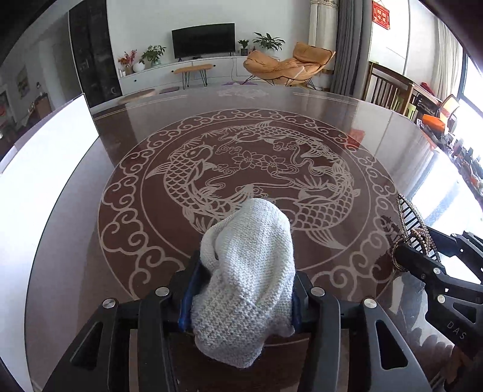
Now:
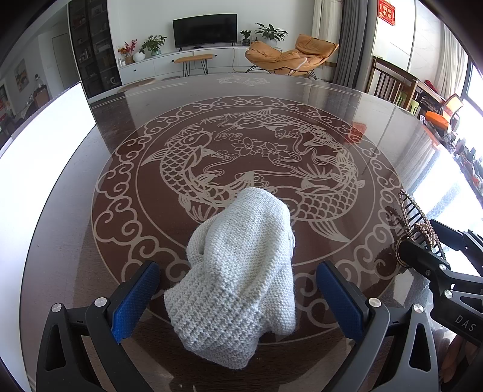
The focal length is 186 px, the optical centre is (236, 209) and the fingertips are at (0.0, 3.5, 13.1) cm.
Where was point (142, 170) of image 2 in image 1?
[146, 183]
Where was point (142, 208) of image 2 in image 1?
[148, 219]
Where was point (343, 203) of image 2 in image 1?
[338, 211]
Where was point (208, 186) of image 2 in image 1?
[210, 199]
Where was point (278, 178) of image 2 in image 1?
[277, 189]
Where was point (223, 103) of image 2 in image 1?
[223, 116]
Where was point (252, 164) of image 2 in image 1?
[252, 177]
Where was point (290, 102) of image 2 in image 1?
[288, 114]
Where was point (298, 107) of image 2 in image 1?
[295, 118]
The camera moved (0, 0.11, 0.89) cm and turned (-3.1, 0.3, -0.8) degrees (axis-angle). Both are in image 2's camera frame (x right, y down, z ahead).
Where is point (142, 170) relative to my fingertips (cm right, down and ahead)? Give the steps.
In image 1: (146, 183)
Lens distortion: too large to triangulate
Estimated depth: about 16.8 cm
Right of the camera: about -9.5 cm
Down from the camera: about -3.9 cm
From the fingertips = (right, down, depth) - fingertips = (-9.5, -3.9, 16.8) - (0.0, 3.5, 13.1) = (-9.5, -7.4, 3.7) cm
Would the fingertips close on that exact spot? no
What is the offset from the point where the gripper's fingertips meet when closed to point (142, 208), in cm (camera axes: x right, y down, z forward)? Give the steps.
In image 1: (148, 219)
Lens distortion: small
Without the rotation = (148, 219) rotated by (3.1, -0.3, 0.8) degrees = (147, 208)
Disparity in x = 147 - 142 = 5 px, too small to triangulate
Estimated depth: about 14.1 cm
Right of the camera: about -7.8 cm
Down from the camera: about -0.1 cm
From the fingertips = (right, down, depth) - fingertips = (-7.8, -0.1, 14.1) - (0.0, 3.5, 13.1) = (-7.8, -3.6, 1.0) cm
Would the fingertips close on that exact spot? no
